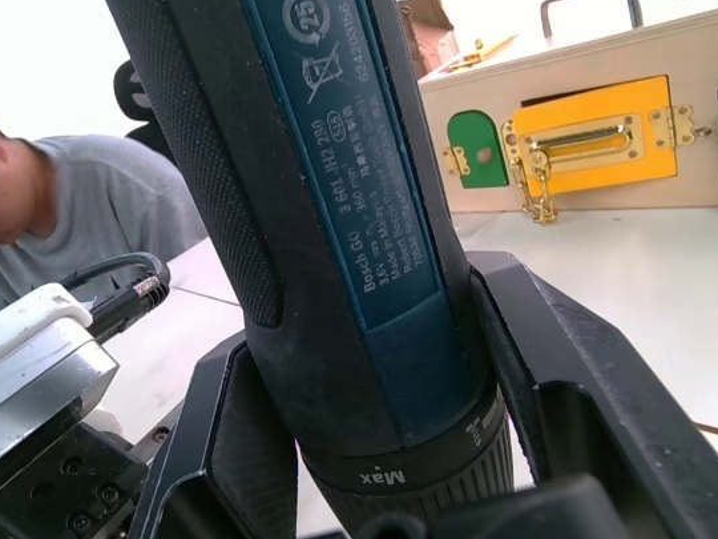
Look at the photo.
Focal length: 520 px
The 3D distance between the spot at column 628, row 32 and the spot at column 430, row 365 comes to 34.6 centimeters.
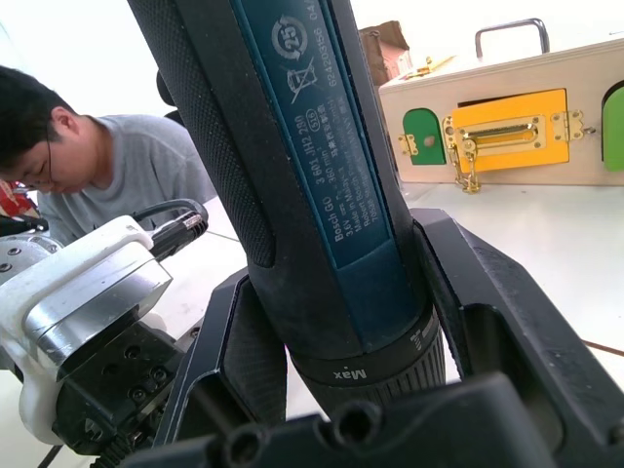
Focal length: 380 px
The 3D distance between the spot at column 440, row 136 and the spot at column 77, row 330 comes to 39.3 centimeters.
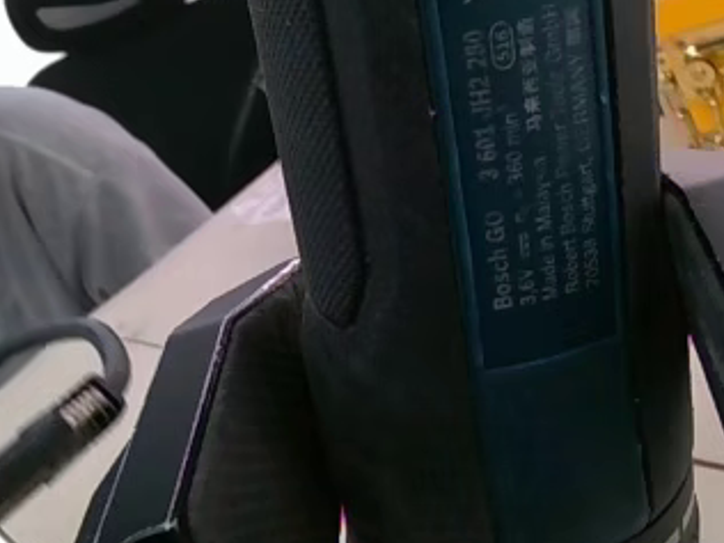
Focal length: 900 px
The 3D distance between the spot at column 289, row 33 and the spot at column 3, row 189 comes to 87.8 centimeters.
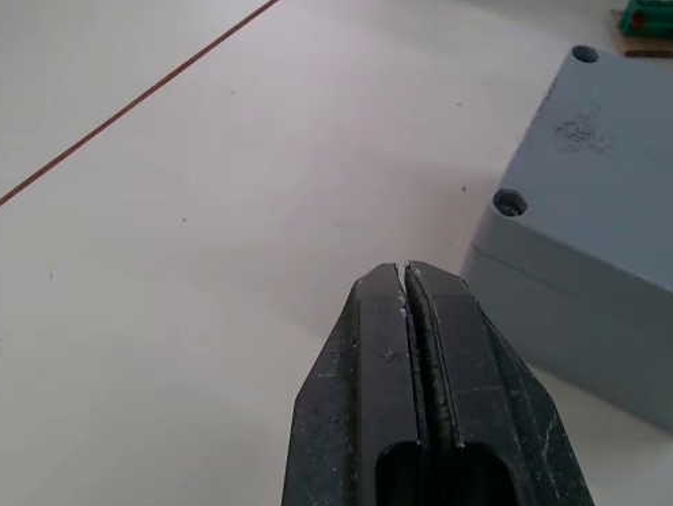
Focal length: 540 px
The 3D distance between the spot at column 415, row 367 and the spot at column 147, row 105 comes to 18.8 centimeters.
